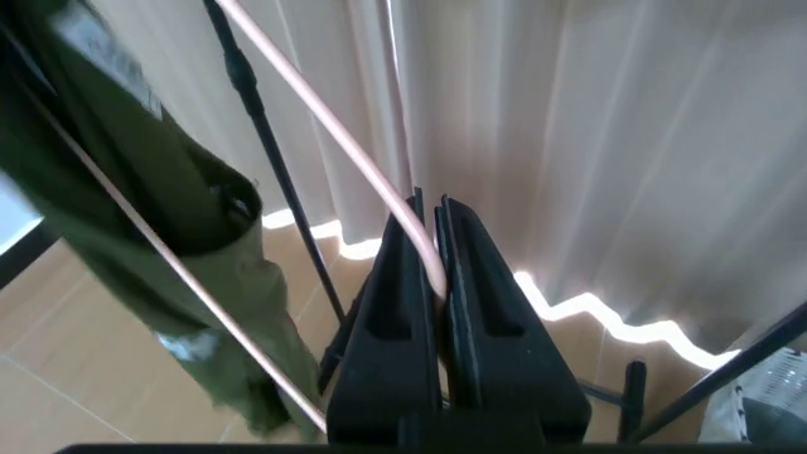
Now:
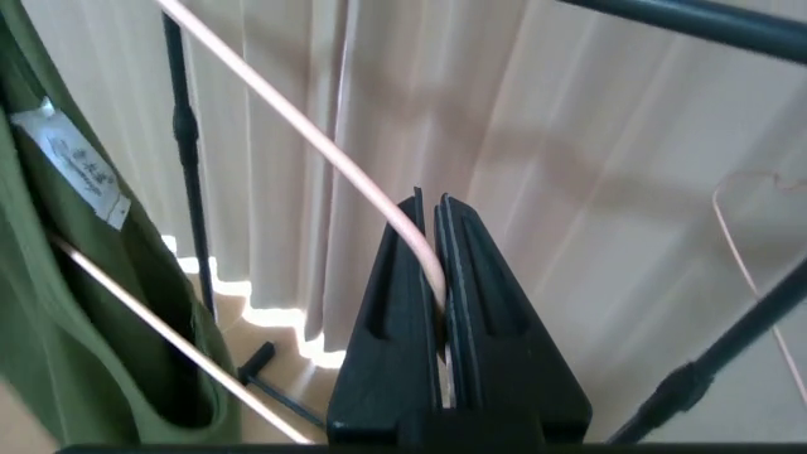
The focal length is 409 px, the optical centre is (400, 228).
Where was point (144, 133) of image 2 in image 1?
[199, 98]
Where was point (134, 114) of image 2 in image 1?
[183, 81]
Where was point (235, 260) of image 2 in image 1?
[319, 201]
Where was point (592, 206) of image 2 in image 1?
[731, 38]
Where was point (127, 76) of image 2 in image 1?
[165, 42]
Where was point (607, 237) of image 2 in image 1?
[753, 73]
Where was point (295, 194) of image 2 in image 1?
[364, 121]
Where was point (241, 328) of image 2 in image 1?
[342, 264]
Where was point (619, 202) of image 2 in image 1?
[774, 21]
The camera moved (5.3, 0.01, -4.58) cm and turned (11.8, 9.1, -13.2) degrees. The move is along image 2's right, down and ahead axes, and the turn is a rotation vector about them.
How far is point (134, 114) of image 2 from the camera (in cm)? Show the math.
Match in image 1: (183, 81)
Lens distortion: small
Corrected for the turn = (183, 81) rotated by (-11.8, -9.1, 13.2) degrees = (143, 108)
Parallax in x = 143 - 134 = 9 px, too small to triangulate
Estimated depth ~ 89.4 cm
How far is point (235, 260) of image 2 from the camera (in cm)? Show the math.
Match in image 1: (319, 201)
Lens distortion: small
Corrected for the turn = (319, 201) rotated by (-11.8, -9.1, 13.2) degrees = (248, 259)
Parallax in x = 248 - 235 = 13 px
Pixels from centre = 248 - 400 = -152 px
Depth = (focal length * move right - pixels from centre * move ahead) / parallax = (409 * 5.3 - (-152) * (-4.58)) / 13 = (2167.7 - 696.16) / 13 = 1471.54 / 13 = 113.2 cm
